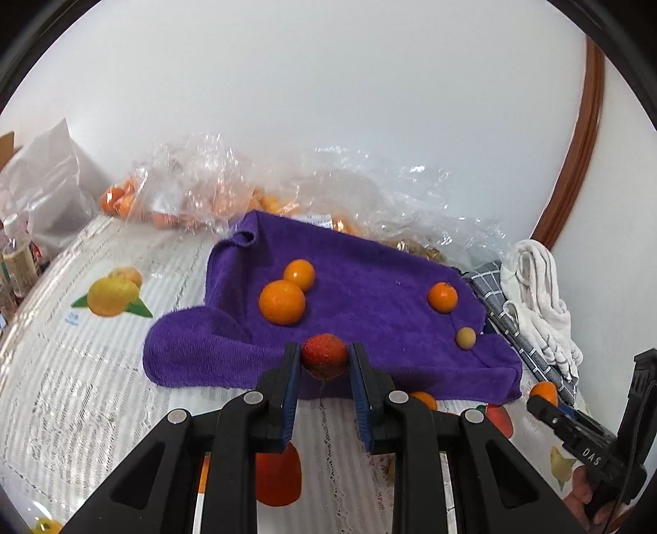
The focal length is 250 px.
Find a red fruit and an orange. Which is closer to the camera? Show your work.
Red fruit: pixel (325, 356), depth ≈ 11.0 cm
Orange: pixel (281, 303), depth ≈ 20.0 cm
Compare the depths: 11.0 < 20.0
Closer to the camera: red fruit
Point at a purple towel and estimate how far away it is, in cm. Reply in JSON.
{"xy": [368, 293], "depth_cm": 29.6}
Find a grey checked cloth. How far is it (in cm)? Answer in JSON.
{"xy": [484, 279], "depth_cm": 39.2}
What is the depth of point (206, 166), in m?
0.267
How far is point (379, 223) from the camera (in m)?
0.359
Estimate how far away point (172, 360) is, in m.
0.136
